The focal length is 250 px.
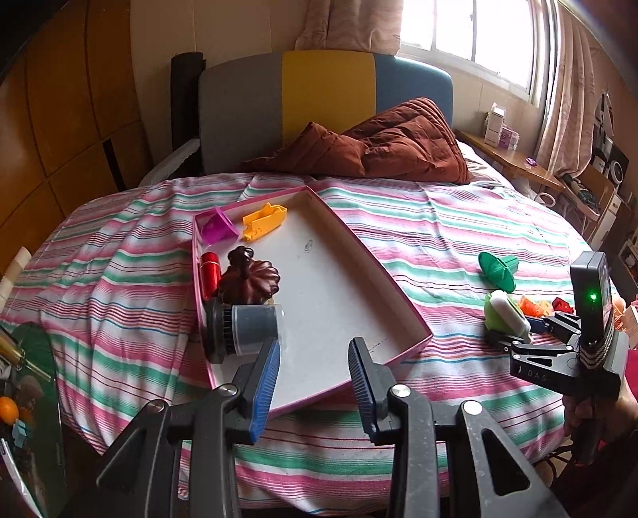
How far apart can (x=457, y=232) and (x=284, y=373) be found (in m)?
0.35

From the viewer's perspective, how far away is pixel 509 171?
0.71m

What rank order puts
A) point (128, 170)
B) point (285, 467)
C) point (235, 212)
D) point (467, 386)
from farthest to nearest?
point (128, 170) → point (235, 212) → point (467, 386) → point (285, 467)

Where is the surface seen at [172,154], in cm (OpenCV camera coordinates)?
(-54.5, -47.9, 74.8)

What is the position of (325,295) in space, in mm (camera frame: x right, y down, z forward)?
(13, 19, 261)

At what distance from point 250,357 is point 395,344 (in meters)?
0.14

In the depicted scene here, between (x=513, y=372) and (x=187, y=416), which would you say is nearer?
(x=187, y=416)

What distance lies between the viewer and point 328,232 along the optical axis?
0.33 meters

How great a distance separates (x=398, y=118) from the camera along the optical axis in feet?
1.89

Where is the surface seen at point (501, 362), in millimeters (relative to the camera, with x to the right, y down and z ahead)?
(203, 91, 196)

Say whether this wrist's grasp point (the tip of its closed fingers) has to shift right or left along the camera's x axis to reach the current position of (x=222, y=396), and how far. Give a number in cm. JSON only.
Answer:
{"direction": "left", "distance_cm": 3.0}

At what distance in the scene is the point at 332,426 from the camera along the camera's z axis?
17.2 centimetres

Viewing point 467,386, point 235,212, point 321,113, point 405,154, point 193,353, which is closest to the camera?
point 467,386

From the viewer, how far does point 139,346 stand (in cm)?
21.5

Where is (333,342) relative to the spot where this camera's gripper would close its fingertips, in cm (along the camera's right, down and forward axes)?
(1.9, 2.5, 9.3)

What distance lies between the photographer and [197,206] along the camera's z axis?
40.9 cm

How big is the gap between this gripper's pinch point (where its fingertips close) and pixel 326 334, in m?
0.10

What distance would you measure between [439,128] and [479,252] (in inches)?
16.15

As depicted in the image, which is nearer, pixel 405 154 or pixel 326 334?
pixel 326 334

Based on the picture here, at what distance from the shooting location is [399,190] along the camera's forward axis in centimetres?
44.6

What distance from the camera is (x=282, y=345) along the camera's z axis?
0.21 meters

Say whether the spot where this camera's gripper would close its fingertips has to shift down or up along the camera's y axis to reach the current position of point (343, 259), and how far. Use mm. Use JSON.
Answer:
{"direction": "up", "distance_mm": 57}

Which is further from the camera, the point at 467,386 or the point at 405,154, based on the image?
the point at 405,154

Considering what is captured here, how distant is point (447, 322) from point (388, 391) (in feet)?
0.65

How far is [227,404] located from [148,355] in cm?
20.1

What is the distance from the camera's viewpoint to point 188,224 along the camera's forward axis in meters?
0.36

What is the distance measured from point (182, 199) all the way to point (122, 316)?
0.28m
